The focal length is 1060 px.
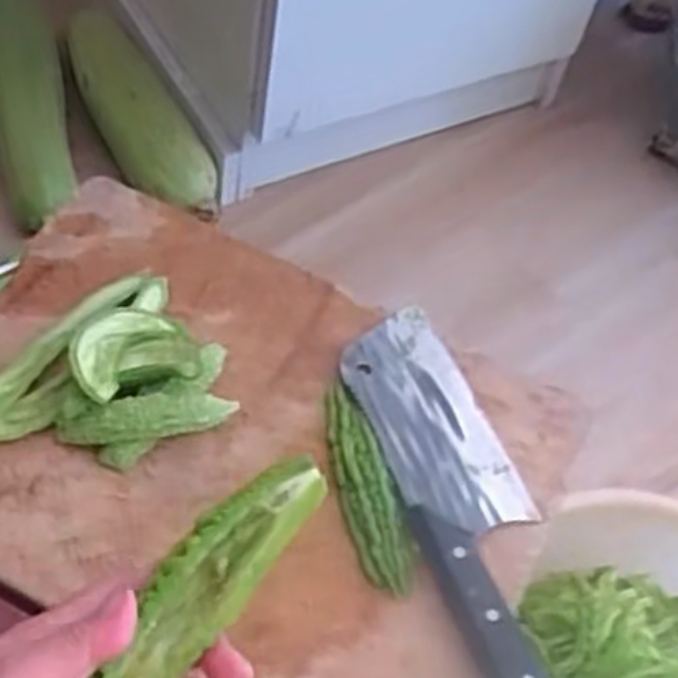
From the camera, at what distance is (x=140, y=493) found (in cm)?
62.0

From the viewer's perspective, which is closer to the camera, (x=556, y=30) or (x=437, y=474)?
(x=437, y=474)

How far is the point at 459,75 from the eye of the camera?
3.423ft

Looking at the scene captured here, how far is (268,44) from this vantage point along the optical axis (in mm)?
963

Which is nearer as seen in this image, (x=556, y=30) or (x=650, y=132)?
(x=556, y=30)

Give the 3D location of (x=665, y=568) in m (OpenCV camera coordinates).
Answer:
(0.253, 0.181, 0.845)

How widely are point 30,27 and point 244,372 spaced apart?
0.603 metres

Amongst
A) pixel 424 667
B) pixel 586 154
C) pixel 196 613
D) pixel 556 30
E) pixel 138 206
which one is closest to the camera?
pixel 196 613

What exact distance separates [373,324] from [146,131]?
43.8 centimetres

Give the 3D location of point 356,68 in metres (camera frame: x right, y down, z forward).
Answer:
(0.013, -0.244, 0.983)

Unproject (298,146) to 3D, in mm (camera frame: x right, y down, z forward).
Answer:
(-41, -186, 1038)

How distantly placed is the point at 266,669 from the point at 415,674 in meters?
0.083

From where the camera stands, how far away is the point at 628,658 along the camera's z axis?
77.1 centimetres

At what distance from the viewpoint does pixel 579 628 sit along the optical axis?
793 millimetres

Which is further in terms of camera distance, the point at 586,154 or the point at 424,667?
the point at 586,154

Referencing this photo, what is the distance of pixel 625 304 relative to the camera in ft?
3.490

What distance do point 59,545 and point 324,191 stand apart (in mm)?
587

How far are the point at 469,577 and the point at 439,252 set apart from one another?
20.14 inches

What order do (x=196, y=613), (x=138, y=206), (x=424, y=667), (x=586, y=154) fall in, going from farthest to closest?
(x=586, y=154), (x=138, y=206), (x=424, y=667), (x=196, y=613)

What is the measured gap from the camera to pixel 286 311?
0.706 m

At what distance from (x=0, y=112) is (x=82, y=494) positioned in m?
0.577

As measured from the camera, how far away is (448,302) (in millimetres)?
1023

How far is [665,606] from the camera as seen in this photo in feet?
2.783
